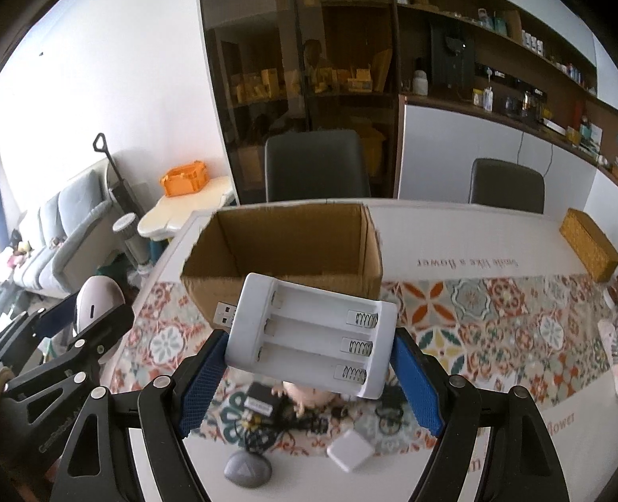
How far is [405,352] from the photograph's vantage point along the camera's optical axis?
90mm

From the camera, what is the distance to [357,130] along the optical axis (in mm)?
1154

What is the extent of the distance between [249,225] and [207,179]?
1.363 meters

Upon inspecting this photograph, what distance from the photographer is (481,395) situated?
60 millimetres

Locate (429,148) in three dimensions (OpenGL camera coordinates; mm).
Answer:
(529, 463, -924)

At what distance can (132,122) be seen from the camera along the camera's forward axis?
50.17 inches

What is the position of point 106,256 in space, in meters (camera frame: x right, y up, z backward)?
(-1.629, -0.014, -1.474)

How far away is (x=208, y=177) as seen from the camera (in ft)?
5.004

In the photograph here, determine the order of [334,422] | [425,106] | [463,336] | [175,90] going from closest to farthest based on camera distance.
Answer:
[334,422] < [463,336] < [425,106] < [175,90]

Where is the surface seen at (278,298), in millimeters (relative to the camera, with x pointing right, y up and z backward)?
(-14, -22, -111)

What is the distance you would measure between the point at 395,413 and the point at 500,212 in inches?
26.52

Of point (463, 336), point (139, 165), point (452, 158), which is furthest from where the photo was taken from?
point (139, 165)

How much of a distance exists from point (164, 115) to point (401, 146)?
58.76 inches

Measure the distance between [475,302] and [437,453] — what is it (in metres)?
0.425

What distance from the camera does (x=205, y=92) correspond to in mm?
1198

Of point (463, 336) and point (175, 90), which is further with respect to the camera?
point (175, 90)

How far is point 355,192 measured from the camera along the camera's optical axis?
36.54 inches

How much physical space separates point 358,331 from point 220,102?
1.228 m

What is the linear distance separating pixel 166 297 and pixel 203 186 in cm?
122.1

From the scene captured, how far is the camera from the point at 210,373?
8.4 centimetres

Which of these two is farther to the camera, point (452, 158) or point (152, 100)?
point (152, 100)

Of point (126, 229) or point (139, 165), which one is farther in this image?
point (139, 165)

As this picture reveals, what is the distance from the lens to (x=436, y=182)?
3.357 ft
